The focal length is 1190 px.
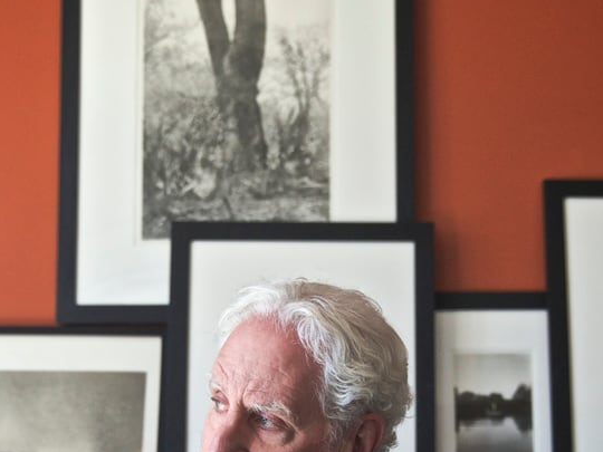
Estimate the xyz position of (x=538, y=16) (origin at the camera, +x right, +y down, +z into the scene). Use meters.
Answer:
(0.60, -0.53, 3.08)

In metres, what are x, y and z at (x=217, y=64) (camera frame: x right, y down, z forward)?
(-0.21, -0.40, 3.03)

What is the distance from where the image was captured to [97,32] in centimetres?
306

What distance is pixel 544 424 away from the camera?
284cm

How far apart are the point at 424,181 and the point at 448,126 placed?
15 centimetres

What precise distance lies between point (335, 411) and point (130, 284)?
1.24 meters

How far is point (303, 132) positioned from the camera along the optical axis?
2.99 m

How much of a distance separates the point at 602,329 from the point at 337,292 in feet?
4.00

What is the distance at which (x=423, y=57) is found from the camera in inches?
121

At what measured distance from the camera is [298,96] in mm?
3004

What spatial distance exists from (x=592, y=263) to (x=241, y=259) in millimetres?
853

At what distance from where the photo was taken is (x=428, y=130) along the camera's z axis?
3.02 metres

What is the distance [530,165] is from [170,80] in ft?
3.05

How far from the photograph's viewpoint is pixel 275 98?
301 centimetres

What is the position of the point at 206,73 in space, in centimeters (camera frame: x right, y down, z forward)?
(-24, -38, 303)

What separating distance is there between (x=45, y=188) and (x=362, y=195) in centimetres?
80

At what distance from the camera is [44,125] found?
120 inches

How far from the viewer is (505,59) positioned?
306 cm
